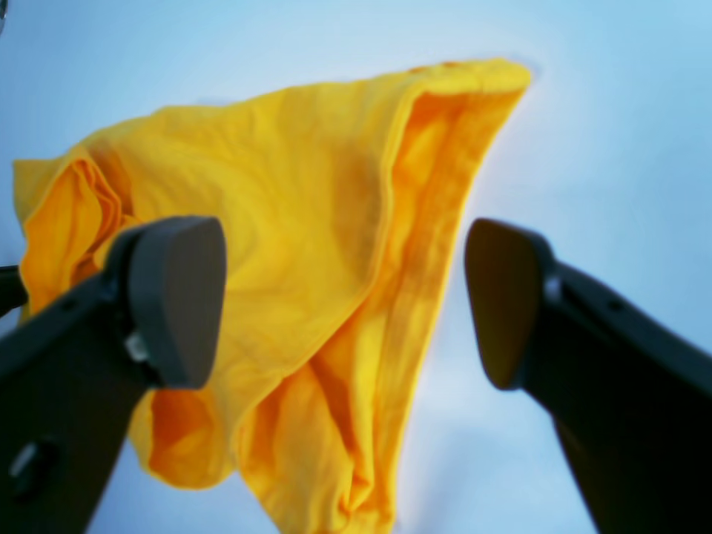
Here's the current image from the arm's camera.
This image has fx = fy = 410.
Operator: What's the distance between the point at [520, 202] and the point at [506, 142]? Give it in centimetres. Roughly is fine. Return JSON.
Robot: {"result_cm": 2}
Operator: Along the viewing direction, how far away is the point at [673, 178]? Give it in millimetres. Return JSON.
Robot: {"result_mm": 110}
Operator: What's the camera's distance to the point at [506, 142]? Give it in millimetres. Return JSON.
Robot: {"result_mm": 138}
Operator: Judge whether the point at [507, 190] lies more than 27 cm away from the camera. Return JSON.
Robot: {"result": false}
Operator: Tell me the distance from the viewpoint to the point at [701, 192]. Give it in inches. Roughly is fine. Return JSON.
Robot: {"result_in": 4}
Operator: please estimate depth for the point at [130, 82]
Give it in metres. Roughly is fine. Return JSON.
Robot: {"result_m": 0.31}
